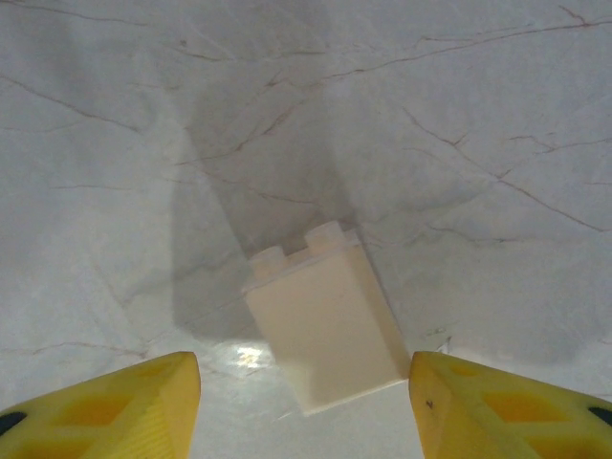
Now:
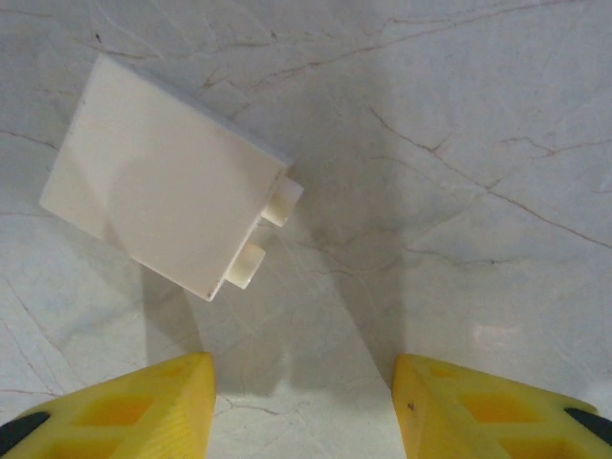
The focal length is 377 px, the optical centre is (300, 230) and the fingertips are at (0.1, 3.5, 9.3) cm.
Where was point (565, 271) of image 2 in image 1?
[562, 250]
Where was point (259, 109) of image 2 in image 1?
[313, 105]
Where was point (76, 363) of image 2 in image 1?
[137, 320]
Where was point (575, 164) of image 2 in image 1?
[571, 160]
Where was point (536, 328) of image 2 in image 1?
[537, 299]
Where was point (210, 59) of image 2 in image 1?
[275, 63]
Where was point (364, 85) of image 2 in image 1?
[400, 89]
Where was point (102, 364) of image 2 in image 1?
[159, 322]
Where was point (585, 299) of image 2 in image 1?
[579, 275]
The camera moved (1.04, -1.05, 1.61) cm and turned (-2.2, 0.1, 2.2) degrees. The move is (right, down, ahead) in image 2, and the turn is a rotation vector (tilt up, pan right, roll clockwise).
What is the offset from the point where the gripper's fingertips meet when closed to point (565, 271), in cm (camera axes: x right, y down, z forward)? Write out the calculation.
In image 1: (562, 250)
Lens distortion: small
Corrected for the turn = (562, 250) rotated by (2.2, -0.1, -2.2) degrees = (561, 225)
Disparity in y = 225 - 271 = -46 px
Pixels from centre = 225 - 230 = -5 px
Depth = (focal length * move down - pixels from centre * move ahead) / disparity = (377 * (-1.05) - (-5) * 1.61) / (-46) = (-395.85 - (-8.05)) / (-46) = -387.8 / (-46) = 8.4 cm
Right of the camera = (x - centre x) * depth / focal length = (565 - 300) * 8.4 / 377 = 5.9 cm
Down from the camera = (y - centre y) * depth / focal length = (271 - 230) * 8.4 / 377 = 0.9 cm
From the fingertips = (right, down, depth) - fingertips = (5.9, 0.9, 8.4) - (0.1, 3.5, 9.3) = (5.8, -2.6, -0.9) cm
Between the fingers? no
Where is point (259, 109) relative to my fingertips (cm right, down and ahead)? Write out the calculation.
In image 1: (313, 105)
Lens distortion: small
Corrected for the turn = (313, 105) rotated by (2.2, -0.1, -2.2) degrees = (307, 88)
Disparity in x = 307 - 259 = 48 px
Pixels from centre = 307 - 300 = 7 px
Depth = (focal length * move right - pixels from centre * move ahead) / disparity = (377 * 1.04 - 7 * 1.61) / 48 = (392.08 - 11.27) / 48 = 380.81 / 48 = 7.9 cm
Right of the camera = (x - centre x) * depth / focal length = (259 - 300) * 7.9 / 377 = -0.9 cm
Down from the camera = (y - centre y) * depth / focal length = (109 - 230) * 7.9 / 377 = -2.5 cm
From the fingertips = (right, down, depth) - fingertips = (-0.9, -2.5, 7.9) - (0.1, 3.5, 9.3) = (-1.0, -6.0, -1.4) cm
Between the fingers? no
